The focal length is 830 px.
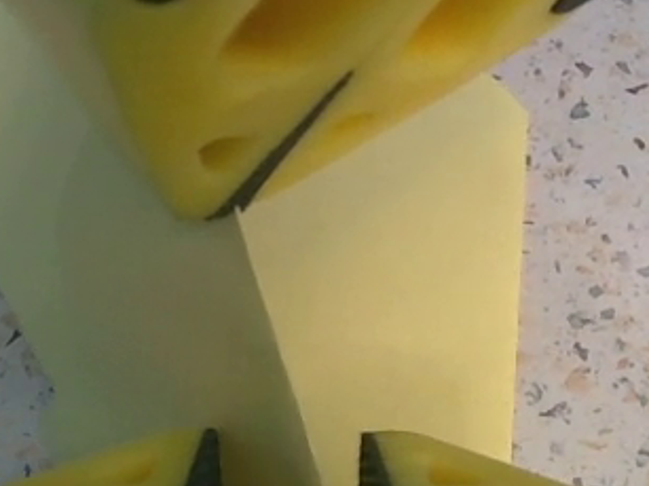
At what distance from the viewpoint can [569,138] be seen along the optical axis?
0.487ft

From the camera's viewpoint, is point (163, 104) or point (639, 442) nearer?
point (163, 104)

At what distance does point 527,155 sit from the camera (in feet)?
0.485

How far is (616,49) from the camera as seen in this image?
15.7 cm

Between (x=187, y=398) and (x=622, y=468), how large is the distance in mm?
64

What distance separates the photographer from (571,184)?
14.4 centimetres

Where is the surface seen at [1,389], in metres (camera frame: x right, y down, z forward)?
(-0.052, 0.024, 0.132)

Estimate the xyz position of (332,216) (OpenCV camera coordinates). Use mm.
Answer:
(1, -4, 116)

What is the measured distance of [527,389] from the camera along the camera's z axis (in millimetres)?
129

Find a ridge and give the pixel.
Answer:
(275, 320)

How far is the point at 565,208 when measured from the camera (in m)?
0.143

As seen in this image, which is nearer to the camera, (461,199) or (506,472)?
(506,472)

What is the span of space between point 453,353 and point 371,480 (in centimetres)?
4.1

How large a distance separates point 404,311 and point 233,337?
0.029m

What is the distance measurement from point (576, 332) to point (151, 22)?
105 millimetres

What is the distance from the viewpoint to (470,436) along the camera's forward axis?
12.4 cm

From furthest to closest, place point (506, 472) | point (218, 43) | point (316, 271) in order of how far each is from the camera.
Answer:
1. point (316, 271)
2. point (506, 472)
3. point (218, 43)

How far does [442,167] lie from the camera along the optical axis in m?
0.136
